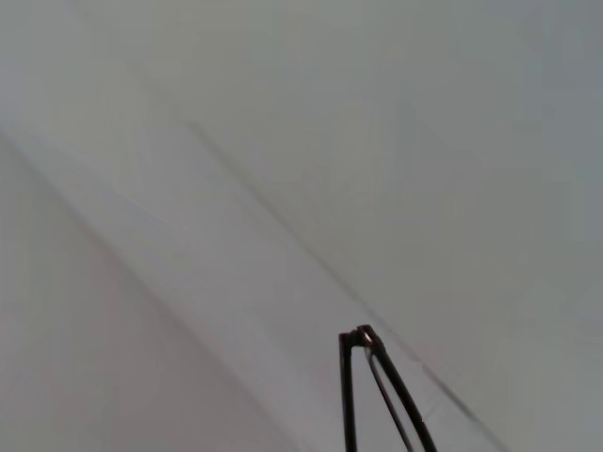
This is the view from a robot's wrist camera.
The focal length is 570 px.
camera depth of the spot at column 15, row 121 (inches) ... 33.6
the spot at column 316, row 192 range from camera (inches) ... 21.3
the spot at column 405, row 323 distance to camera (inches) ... 22.3
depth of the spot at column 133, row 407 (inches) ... 34.0
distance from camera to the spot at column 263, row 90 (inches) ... 20.1
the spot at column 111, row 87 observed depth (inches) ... 26.0
